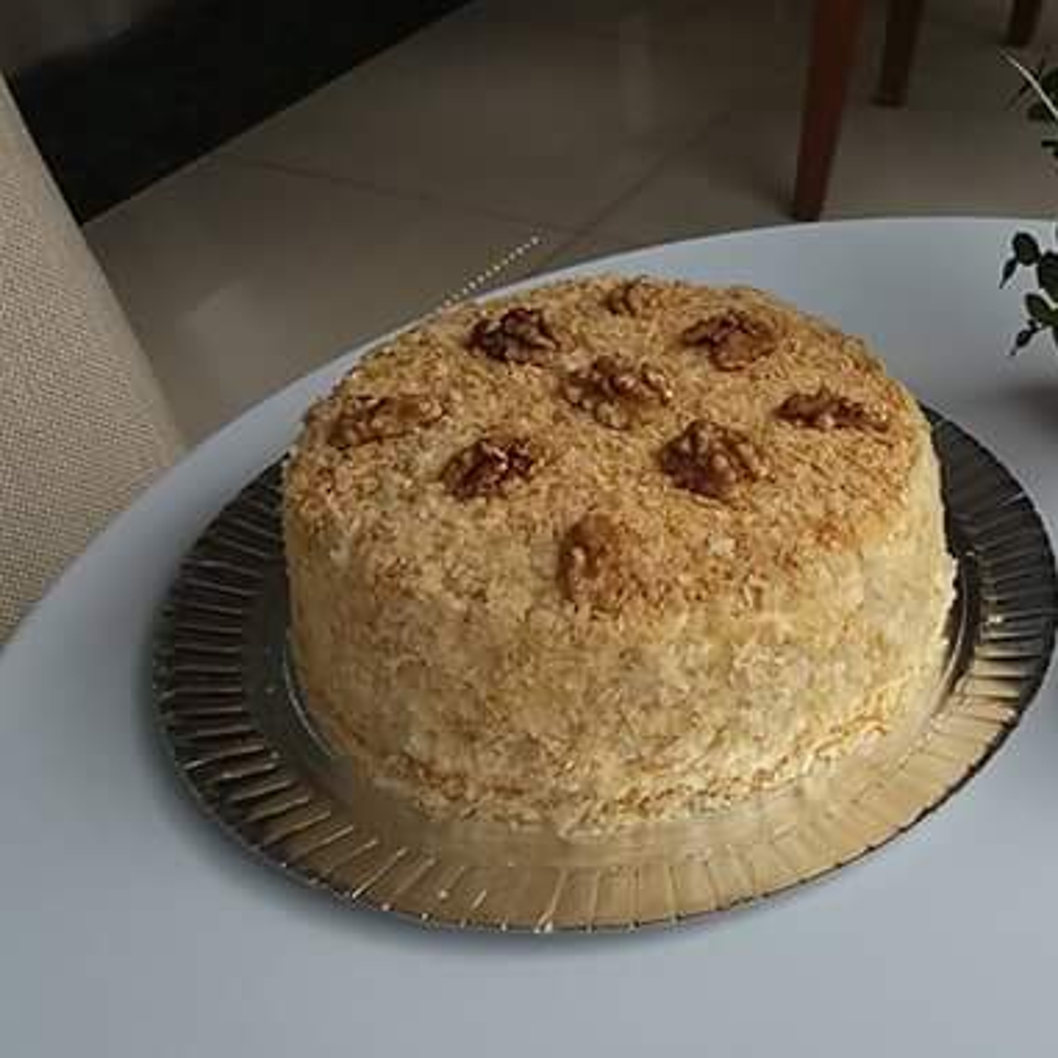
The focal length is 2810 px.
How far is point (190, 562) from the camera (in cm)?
91.0
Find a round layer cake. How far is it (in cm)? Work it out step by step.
Position in the image: (615, 556)
Opposite edges: (292, 584), (942, 523)
Apparent size = sqrt((942 - 292)**2 + (584 - 523)**2) = 653 px
Physical size ~ 19.3 cm
Distance from the camera = focal length * physical size / apparent size = 2810 * 19.3 / 653 = 83.1 cm
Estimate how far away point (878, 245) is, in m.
1.08
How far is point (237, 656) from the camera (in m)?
0.88
